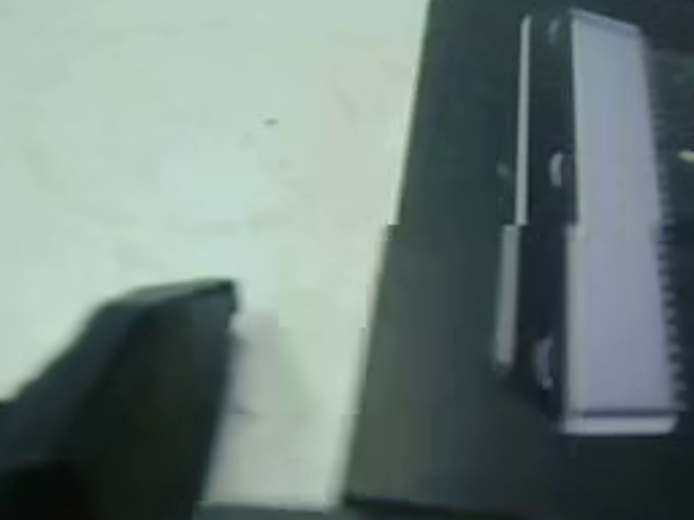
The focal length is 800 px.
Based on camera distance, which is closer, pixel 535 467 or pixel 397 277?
pixel 535 467

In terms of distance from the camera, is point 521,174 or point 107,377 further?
point 521,174

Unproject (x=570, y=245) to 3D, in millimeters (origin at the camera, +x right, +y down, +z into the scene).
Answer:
(33, -2, 116)

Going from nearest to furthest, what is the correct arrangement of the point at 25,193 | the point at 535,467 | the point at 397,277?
the point at 535,467
the point at 397,277
the point at 25,193

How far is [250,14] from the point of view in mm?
188

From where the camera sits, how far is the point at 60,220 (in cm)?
14.6

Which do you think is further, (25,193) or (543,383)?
(25,193)

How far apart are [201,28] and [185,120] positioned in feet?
0.095

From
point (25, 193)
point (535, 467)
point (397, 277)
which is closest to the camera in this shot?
point (535, 467)

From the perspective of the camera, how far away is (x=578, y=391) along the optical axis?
9.5 cm

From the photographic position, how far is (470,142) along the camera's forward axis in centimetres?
13.3

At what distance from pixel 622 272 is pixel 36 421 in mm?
76

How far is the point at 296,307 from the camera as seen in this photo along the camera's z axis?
135mm

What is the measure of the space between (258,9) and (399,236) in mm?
89

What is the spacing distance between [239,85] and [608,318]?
9.7cm

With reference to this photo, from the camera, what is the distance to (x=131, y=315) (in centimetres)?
9.8

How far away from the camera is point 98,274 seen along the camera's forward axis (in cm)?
13.9

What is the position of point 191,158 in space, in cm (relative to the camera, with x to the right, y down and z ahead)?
(-2.8, -1.8, 15.7)

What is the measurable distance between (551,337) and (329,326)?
0.137 ft

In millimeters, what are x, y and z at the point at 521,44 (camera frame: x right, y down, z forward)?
(32, -39, 149)

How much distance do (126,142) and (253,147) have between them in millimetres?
22

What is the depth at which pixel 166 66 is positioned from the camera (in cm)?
17.4

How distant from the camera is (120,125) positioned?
0.162m
